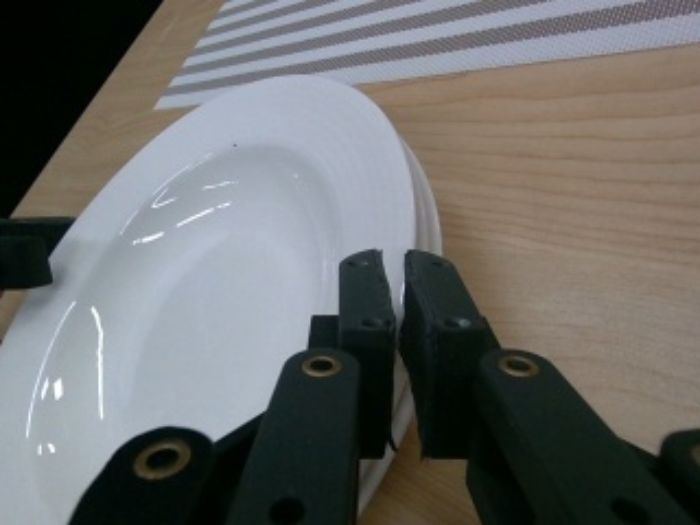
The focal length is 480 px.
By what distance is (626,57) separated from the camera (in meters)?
0.17

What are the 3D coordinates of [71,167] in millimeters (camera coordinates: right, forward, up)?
(-278, 474, 95)

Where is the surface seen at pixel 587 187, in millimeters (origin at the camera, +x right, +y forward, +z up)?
(81, 160, 26)

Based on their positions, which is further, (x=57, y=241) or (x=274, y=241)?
(x=57, y=241)

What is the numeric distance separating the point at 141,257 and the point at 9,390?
0.08 m

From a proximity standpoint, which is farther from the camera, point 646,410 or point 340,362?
point 646,410

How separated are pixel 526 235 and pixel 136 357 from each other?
0.557ft

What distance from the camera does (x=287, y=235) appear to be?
0.19 m

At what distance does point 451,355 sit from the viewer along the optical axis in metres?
0.07

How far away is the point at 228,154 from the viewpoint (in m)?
0.21

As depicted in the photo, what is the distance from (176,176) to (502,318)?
16.0 cm

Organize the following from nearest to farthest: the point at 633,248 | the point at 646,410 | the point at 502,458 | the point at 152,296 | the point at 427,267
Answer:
the point at 502,458 < the point at 427,267 < the point at 646,410 < the point at 633,248 < the point at 152,296

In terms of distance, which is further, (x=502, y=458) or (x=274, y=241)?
(x=274, y=241)

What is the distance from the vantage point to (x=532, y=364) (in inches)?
2.78

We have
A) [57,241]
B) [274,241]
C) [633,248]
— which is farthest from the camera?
[57,241]

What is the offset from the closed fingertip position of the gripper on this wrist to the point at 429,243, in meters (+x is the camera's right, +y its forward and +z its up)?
(0.010, 0.007, 0.011)

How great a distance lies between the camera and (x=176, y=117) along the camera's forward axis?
15.01 inches

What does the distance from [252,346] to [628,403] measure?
4.84 inches

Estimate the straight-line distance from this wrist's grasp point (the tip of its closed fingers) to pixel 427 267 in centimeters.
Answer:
1.9

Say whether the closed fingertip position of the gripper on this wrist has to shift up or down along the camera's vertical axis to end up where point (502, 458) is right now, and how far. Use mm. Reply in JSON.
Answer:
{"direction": "down", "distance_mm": 22}

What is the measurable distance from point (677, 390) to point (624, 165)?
0.07m

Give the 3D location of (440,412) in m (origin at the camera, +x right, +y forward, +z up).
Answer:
(0.015, 0.076, -0.024)

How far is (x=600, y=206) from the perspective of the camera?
6.07 inches

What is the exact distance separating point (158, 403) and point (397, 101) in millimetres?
176

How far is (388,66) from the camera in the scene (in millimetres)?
255

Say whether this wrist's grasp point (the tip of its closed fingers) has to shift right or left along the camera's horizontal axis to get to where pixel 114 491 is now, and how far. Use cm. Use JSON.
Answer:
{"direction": "left", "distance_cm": 3.4}

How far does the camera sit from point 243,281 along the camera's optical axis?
197 millimetres
